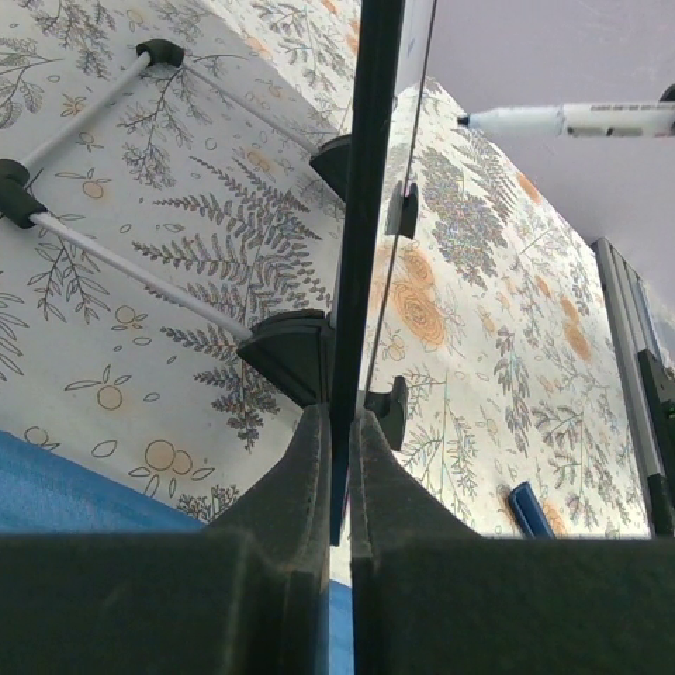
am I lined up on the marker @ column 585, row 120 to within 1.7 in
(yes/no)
no
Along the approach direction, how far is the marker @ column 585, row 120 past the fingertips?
3.9 in
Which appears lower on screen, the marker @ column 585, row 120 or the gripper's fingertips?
the gripper's fingertips
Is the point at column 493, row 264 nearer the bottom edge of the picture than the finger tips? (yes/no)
no
